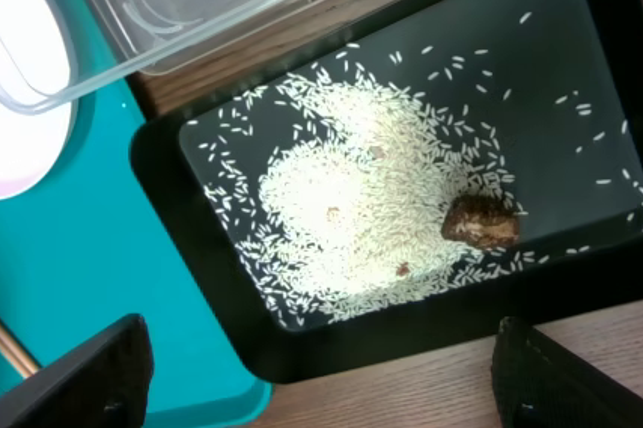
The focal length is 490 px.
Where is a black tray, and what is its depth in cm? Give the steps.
Location: (636, 265)
Edge pixels: (368, 18), (464, 339)
Apparent span = √((464 − 368)² + (339 − 18)²) = 335 px
Actual span ≈ 19.8 cm
Distance = focal length × actual span / apparent span = 490 × 19.8 / 335 = 29.0 cm
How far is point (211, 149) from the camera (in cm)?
31.5
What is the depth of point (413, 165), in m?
0.288
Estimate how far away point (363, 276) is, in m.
0.319
